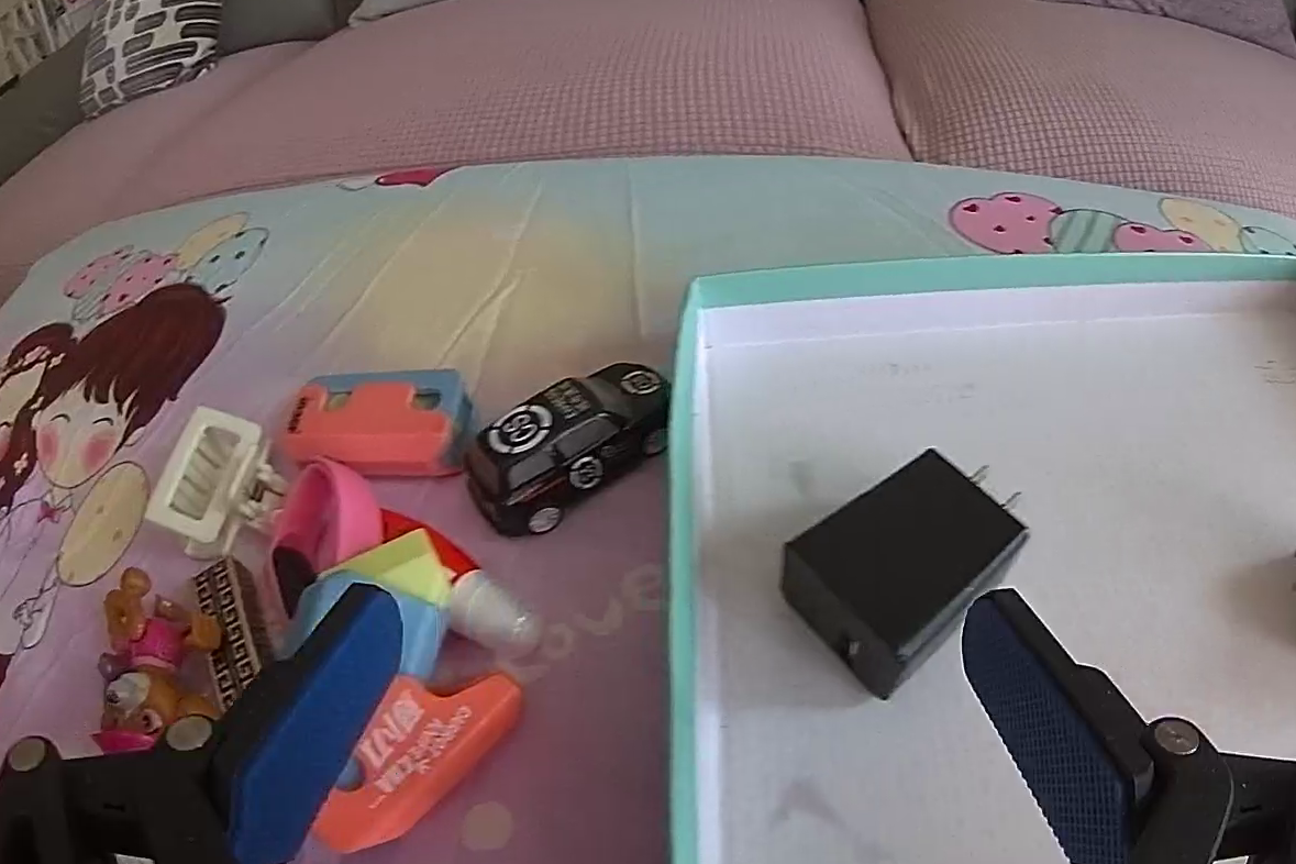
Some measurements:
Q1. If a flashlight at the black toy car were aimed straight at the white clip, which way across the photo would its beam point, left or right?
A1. left

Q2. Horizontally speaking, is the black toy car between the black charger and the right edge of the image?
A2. no

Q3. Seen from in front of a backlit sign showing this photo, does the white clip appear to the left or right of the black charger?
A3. left

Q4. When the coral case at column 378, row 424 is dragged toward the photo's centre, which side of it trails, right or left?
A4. left

